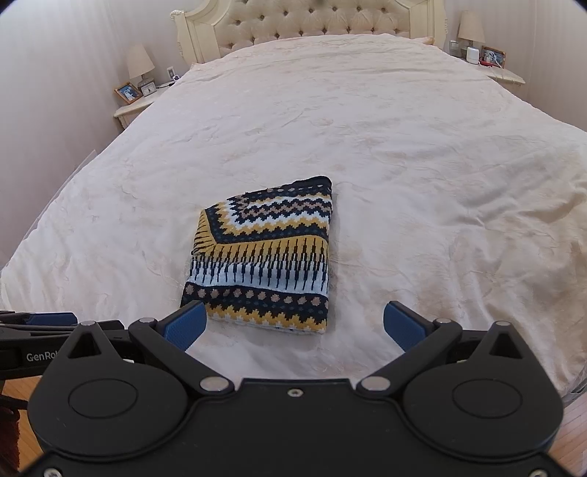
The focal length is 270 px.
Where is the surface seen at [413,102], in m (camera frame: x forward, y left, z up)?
(0.746, -0.374, 0.446)

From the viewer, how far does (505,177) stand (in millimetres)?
464

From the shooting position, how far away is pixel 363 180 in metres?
0.517

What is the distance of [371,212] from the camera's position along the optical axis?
45.4cm

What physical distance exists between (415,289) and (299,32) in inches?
61.37

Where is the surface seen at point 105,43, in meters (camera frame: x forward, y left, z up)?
(1.160, 1.344, 1.374)

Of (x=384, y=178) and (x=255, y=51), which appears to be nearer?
(x=384, y=178)

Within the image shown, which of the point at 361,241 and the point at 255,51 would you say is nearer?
the point at 361,241

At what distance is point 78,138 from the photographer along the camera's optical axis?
4.036 ft

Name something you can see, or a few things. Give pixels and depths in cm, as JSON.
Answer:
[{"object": "tufted headboard", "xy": [312, 21], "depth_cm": 118.9}]

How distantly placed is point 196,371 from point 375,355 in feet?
0.924

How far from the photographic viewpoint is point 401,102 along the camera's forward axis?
2.464ft

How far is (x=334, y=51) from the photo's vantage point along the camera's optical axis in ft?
3.733

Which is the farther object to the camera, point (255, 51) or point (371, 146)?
point (255, 51)

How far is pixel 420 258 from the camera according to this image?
37.5cm

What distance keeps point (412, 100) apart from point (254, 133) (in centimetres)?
52.5

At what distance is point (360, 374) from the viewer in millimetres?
282

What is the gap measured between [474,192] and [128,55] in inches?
83.92
